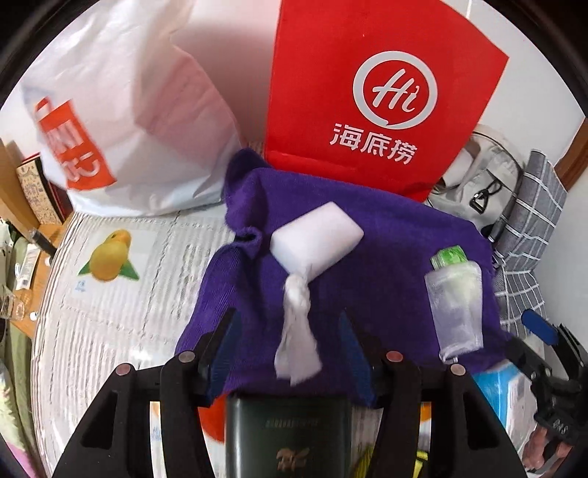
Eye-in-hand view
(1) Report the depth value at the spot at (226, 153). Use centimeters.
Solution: 22 cm
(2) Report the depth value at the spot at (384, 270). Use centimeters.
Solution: 23 cm
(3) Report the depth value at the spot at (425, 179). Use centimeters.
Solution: 24 cm
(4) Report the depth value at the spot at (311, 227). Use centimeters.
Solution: 20 cm
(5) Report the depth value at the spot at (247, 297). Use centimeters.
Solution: 18 cm
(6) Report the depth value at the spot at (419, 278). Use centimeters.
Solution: 24 cm
